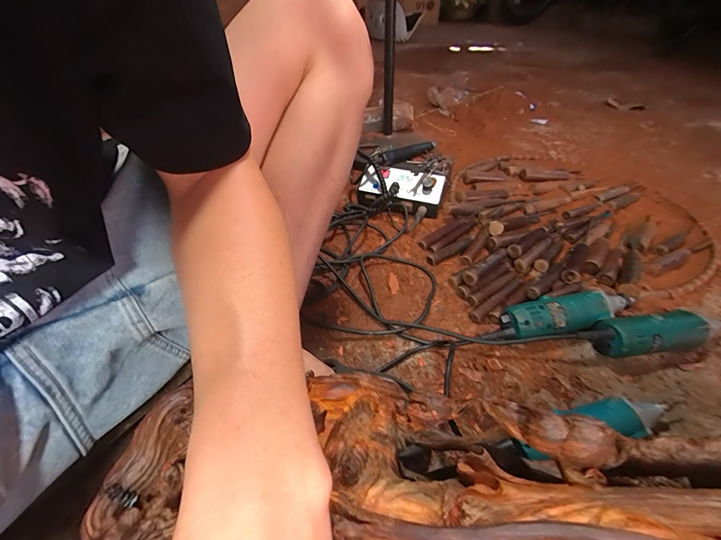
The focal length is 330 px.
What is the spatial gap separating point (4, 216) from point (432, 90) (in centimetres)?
132.8

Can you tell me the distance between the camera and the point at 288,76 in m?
0.314

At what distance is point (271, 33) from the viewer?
11.91 inches

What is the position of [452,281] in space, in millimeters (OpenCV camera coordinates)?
(155, 19, 559)

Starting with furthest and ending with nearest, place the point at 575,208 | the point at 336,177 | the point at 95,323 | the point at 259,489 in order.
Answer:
the point at 575,208, the point at 336,177, the point at 95,323, the point at 259,489

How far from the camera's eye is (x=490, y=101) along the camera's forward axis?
1.169 m

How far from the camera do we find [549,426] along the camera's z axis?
0.638 ft

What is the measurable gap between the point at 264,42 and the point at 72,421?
14.21 inches

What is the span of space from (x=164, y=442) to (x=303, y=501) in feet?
0.542

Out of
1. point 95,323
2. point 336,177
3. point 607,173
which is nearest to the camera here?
point 95,323

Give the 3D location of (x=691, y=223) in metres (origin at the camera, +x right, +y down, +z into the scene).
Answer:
(0.680, -0.095, 0.684)

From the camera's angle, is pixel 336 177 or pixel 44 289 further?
pixel 336 177

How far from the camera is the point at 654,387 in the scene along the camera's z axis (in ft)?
1.448

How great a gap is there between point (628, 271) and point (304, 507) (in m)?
0.648

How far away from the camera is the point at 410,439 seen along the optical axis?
28.5 cm

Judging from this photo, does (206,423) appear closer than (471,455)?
Yes

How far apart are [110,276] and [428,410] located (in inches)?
10.76

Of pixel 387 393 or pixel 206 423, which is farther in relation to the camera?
pixel 387 393

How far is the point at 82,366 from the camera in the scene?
266 millimetres

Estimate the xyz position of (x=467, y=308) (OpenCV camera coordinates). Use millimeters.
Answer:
(171, 62, 535)

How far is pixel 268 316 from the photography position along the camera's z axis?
170mm

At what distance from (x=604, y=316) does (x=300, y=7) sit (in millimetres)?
530

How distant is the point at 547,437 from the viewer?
0.193 meters
